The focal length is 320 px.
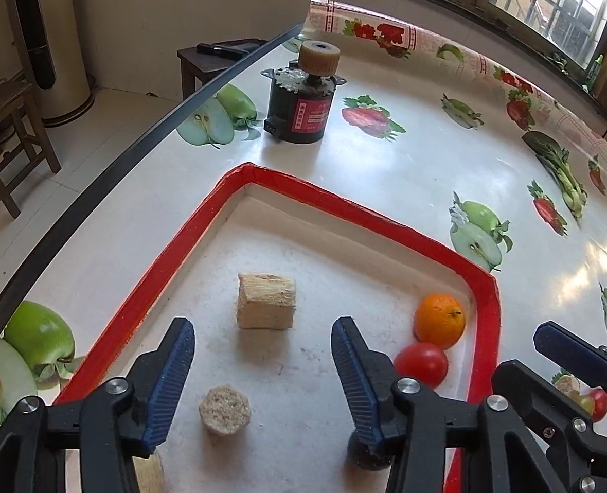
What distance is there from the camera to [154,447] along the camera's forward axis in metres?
0.061

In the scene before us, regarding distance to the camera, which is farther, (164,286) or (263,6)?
(263,6)

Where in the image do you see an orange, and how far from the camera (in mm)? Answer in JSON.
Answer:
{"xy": [440, 320], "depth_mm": 172}

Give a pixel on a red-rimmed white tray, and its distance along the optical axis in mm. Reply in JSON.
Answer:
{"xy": [329, 200], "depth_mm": 210}

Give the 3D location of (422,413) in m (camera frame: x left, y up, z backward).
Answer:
(-0.031, -0.042, -0.068)

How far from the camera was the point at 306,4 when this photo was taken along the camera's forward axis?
1.004 m

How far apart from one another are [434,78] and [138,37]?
5.090 feet

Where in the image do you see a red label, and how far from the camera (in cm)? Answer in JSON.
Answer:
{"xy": [304, 103], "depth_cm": 24.8}

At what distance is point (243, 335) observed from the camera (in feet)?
0.565

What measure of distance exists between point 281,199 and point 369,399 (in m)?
0.167

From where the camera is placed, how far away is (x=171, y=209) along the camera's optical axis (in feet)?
0.668

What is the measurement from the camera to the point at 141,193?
194 millimetres

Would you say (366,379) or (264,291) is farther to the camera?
(264,291)

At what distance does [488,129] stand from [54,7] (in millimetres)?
1796

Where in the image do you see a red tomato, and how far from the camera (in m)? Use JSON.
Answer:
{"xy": [421, 364], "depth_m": 0.152}

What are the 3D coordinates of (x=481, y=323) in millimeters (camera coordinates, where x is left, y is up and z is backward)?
(-127, -54, -194)

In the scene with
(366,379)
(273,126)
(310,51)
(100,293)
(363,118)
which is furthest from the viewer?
(363,118)

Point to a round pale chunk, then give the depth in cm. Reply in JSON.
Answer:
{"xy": [225, 416], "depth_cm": 12.2}

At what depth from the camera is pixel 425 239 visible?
204 mm

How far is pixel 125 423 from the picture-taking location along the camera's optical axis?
0.201ft

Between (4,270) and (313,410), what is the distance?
131.4 cm

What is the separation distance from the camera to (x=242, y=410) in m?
0.125
